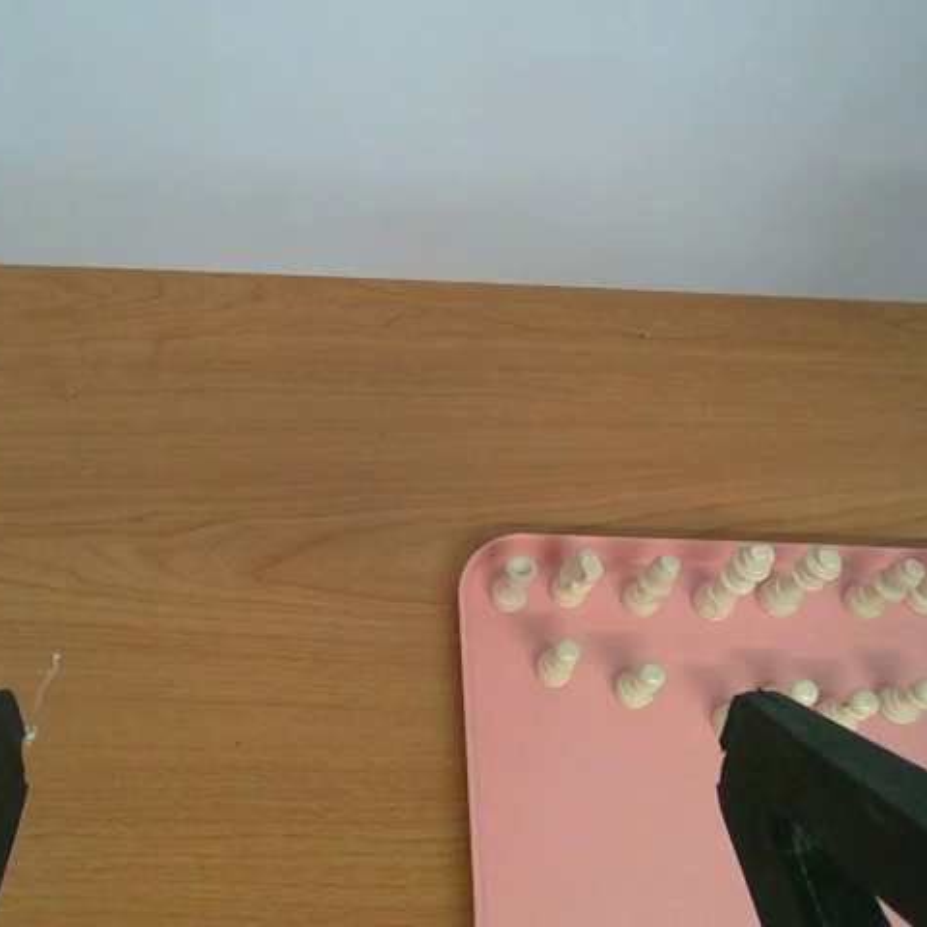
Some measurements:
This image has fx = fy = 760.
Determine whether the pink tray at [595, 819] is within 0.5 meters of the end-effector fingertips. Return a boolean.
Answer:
True
